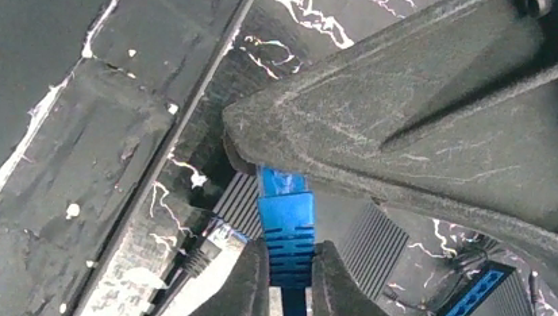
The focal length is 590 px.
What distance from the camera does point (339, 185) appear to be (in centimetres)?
13.4

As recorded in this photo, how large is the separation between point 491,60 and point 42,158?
242 mm

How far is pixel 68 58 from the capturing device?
304 millimetres

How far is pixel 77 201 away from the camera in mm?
314

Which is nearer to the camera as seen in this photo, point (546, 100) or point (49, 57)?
point (546, 100)

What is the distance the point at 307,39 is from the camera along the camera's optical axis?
14.97 inches

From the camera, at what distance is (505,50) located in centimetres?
12.9

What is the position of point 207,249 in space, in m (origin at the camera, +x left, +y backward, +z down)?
(0.042, -0.351, 0.055)

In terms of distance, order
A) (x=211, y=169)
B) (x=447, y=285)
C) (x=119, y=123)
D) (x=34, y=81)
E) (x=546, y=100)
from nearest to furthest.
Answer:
(x=546, y=100), (x=34, y=81), (x=119, y=123), (x=211, y=169), (x=447, y=285)

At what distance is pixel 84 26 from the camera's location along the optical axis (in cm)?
30.8

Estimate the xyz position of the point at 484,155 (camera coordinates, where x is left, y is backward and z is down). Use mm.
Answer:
(-47, -131, 0)

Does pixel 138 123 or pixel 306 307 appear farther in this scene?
pixel 138 123

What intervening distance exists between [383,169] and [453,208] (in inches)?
0.70

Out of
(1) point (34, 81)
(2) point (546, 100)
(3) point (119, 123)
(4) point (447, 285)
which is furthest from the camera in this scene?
(4) point (447, 285)

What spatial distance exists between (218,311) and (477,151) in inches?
2.77

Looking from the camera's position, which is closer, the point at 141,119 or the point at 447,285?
the point at 141,119

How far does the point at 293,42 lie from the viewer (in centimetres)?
37.6

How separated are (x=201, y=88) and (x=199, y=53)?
0.067ft

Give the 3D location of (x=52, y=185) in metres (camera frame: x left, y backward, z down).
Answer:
(0.117, -0.306, 0.014)

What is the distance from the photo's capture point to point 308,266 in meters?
0.134

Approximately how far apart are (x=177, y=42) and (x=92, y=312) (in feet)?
0.515

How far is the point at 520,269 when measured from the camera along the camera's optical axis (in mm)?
506
